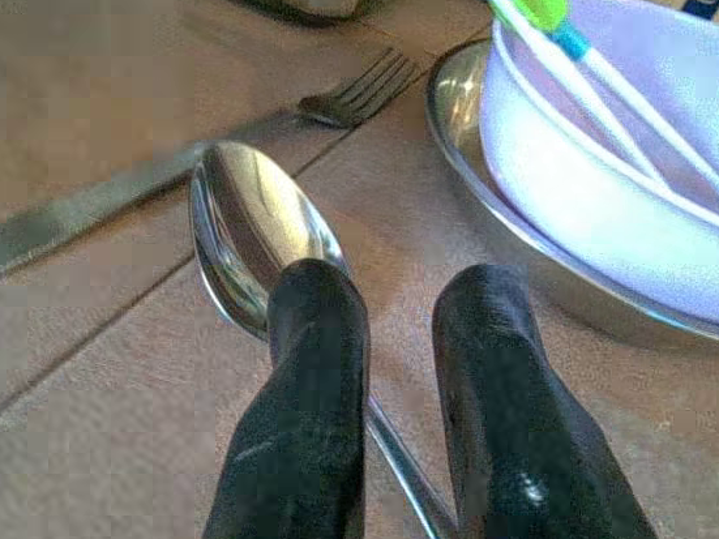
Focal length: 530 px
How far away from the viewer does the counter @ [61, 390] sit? The camera is 13.1 cm from the counter @ [61, 390].
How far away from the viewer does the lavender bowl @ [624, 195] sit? The camera is 12.6 cm from the lavender bowl @ [624, 195].
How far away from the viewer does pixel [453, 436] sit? The camera is 7.5 cm from pixel [453, 436].
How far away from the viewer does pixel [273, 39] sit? The camera is 27.1 cm from pixel [273, 39].
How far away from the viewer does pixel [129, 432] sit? The camera is 12.8 cm from pixel [129, 432].
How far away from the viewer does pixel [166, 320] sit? The camera is 15.0 cm from pixel [166, 320].
